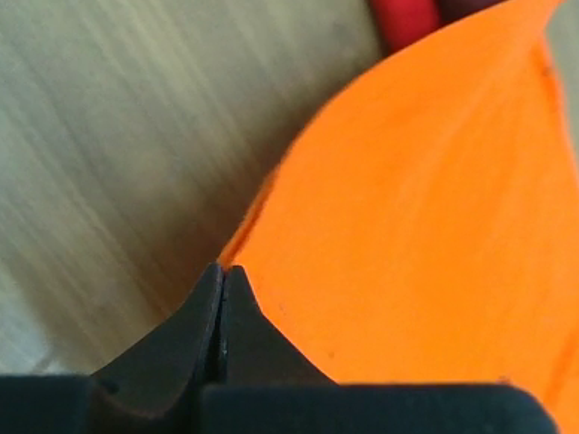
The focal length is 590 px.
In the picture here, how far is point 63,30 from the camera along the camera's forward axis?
21.3 centimetres

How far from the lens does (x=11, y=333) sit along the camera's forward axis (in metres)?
0.203

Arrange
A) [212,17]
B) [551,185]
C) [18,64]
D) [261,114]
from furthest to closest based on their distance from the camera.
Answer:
[551,185], [261,114], [212,17], [18,64]

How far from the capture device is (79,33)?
21.8 centimetres

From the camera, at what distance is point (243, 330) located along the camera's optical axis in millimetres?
101

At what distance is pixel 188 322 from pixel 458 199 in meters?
0.285

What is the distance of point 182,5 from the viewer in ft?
0.818

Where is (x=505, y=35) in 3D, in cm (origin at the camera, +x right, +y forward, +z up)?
(12.3, 33.9, 10.4)

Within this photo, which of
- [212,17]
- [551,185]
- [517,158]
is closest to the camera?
[212,17]

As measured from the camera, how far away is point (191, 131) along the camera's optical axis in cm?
25.3

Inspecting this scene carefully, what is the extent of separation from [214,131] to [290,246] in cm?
6.3

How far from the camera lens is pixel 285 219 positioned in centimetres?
24.1

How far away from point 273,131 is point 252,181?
2.8cm

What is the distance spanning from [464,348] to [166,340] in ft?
1.002

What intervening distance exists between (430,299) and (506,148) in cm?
13.3

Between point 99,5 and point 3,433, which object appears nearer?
point 3,433

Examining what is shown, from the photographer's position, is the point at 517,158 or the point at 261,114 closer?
the point at 261,114

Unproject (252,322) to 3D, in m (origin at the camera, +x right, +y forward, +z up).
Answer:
(-0.007, 0.105, -0.019)

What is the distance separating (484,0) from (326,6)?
0.301 ft

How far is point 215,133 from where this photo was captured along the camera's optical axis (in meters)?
0.262

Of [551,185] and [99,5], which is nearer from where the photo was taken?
[99,5]

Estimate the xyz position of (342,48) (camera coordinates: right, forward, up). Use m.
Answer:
(0.028, 0.319, 0.092)

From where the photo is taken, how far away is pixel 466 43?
31.8cm
